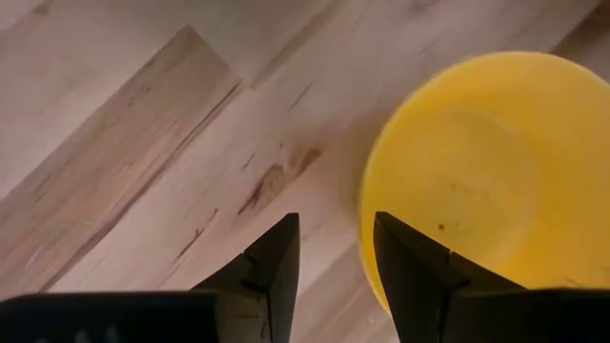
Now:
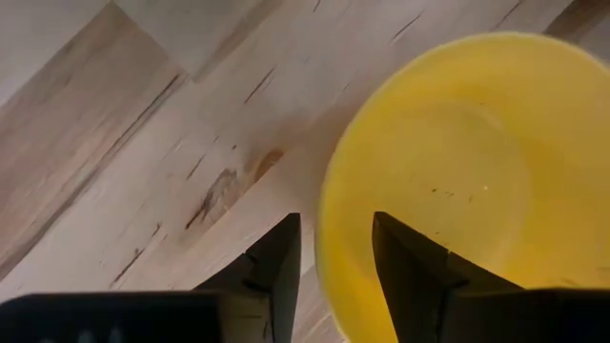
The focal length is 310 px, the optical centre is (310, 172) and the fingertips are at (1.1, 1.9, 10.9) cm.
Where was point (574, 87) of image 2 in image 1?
[577, 99]
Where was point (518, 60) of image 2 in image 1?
[525, 76]
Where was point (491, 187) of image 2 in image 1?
[504, 185]
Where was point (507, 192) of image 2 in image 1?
[519, 193]
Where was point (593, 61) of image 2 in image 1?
[595, 78]
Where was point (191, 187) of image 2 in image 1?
[243, 178]
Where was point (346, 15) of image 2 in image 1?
[378, 36]
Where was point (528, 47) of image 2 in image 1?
[534, 65]
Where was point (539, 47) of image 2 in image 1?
[547, 64]
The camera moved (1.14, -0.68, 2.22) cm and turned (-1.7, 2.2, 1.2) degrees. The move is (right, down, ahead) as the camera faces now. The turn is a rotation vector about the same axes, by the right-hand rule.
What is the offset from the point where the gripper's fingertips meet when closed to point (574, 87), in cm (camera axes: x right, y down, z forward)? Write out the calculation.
Match in image 1: (577, 99)
Lens distortion: small, but the shift is too small to rely on once the turn is undone
Depth by eye ~ 11.9 cm
Right of the camera ~ 10.3 cm
Down from the camera ~ -3.3 cm
From the fingertips = (right, down, depth) - fingertips = (10.3, -3.3, 11.9) - (1.1, 1.9, 10.9) = (9.2, -5.2, 1.0) cm
If I closed now, would that point be between the fingertips? no
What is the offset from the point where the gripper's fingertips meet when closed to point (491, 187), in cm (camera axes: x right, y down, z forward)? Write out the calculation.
Match in image 1: (504, 185)
Lens distortion: small
With the camera's turn undone = (504, 185) rotated by (1.7, -2.2, -1.2) degrees = (488, 172)
Disparity in y = 172 - 187 = -15 px
Pixels from centre = 172 - 172 = 0 px
Depth = (focal length * move down - pixels from centre * move ahead) / disparity = (310 * (-0.68) - 0 * 2.22) / (-15) = (-210.8 - 0) / (-15) = -210.8 / (-15) = 14.1 cm
Right of the camera = (x - centre x) * depth / focal length = (491 - 310) * 14.1 / 310 = 8.2 cm
Down from the camera = (y - centre y) * depth / focal length = (187 - 172) * 14.1 / 310 = 0.7 cm
From the fingertips = (right, down, depth) - fingertips = (8.2, 0.7, 14.1) - (1.1, 1.9, 10.9) = (7.1, -1.2, 3.2) cm
If I closed now, would that point be between the fingertips? no
